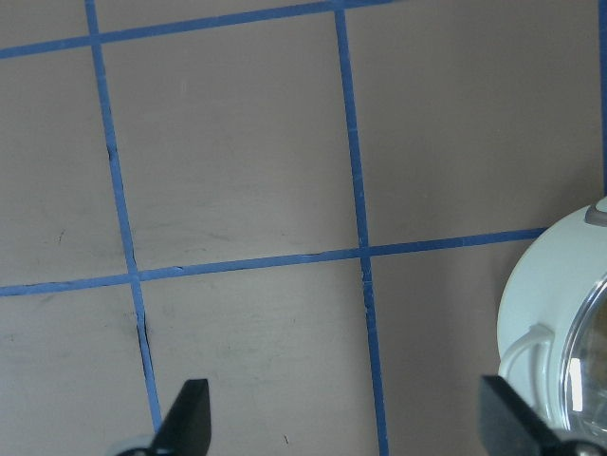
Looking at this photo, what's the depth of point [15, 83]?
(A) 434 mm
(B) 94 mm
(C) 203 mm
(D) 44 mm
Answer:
(A)
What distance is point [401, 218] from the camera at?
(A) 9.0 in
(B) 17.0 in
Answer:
(B)
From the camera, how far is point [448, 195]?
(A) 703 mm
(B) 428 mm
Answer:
(B)
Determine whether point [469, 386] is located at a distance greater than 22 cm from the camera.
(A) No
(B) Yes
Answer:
(B)
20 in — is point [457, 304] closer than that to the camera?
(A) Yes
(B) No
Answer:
(A)
